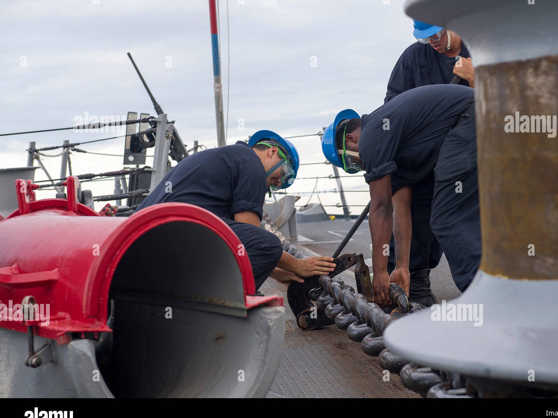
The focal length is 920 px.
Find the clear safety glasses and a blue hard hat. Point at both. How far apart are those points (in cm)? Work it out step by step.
Clear safety glasses: at (349, 158), depth ~ 418.3 cm
Blue hard hat: at (332, 135), depth ~ 417.9 cm
Difference across the image ~ 12.8 cm
Depth difference = 418.3 - 417.9 = 0.4 cm
Distance = sqrt(difference across the image**2 + depth difference**2) = sqrt(12.8**2 + 0.4**2) = 12.8 cm
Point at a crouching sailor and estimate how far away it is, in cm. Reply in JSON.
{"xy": [404, 171], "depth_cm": 404.8}
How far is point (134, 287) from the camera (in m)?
3.16
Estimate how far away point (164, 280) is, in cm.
303.5
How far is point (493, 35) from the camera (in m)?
2.27
